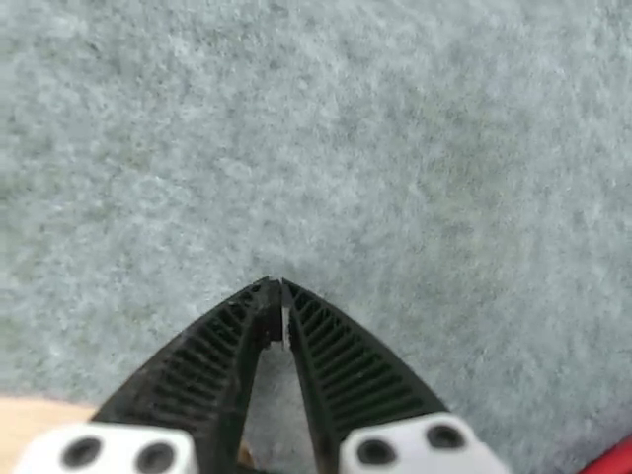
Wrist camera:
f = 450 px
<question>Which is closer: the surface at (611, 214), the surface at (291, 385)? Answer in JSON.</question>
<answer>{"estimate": "surface at (291, 385)"}</answer>
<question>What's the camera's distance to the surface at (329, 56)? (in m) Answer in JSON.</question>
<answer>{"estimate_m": 0.153}</answer>
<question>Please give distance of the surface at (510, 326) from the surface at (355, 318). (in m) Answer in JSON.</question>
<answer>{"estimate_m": 0.062}</answer>
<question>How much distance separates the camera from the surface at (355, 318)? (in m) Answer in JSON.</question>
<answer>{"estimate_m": 0.155}</answer>
